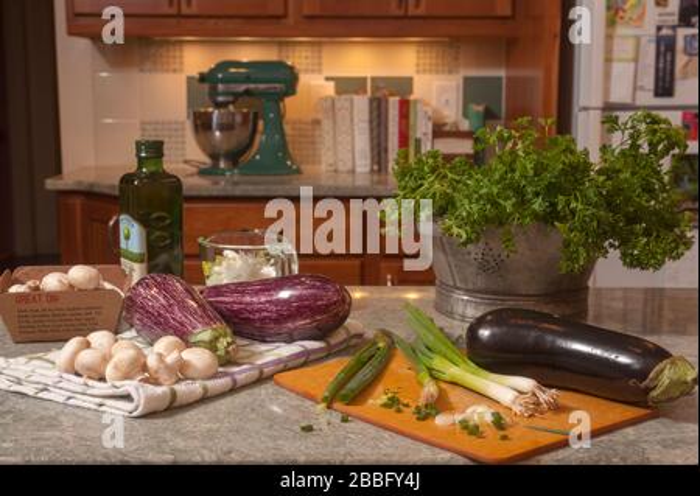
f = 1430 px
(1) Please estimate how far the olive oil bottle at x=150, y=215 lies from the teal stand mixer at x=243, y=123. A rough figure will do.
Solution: ~177 cm
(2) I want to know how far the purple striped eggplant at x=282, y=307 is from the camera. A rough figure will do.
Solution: ~193 cm
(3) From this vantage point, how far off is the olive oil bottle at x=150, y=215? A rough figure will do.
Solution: ~208 cm
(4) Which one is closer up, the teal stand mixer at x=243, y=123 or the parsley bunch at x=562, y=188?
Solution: the parsley bunch
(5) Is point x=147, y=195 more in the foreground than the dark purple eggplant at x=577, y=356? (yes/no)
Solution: no
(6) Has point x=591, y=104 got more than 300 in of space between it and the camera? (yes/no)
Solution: no
